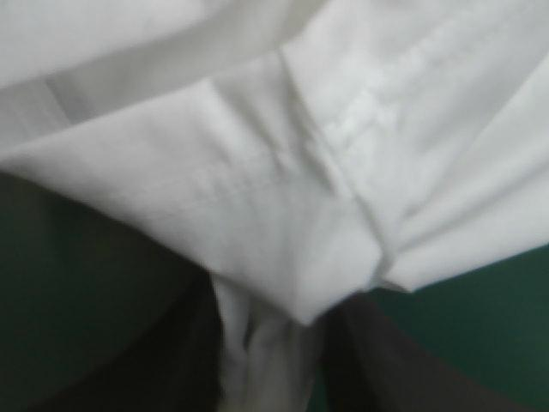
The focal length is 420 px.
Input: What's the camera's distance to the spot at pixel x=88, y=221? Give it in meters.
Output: 0.113 m, roughly.
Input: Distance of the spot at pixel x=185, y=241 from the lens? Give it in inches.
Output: 4.5 in or so.
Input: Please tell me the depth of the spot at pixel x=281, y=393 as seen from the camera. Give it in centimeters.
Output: The spot at pixel x=281, y=393 sits about 11.8 cm away.
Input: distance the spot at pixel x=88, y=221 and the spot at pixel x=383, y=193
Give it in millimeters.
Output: Just about 79 mm.
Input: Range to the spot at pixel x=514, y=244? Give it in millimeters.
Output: I'd estimate 124 mm.
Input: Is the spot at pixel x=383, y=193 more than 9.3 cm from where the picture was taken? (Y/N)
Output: Y
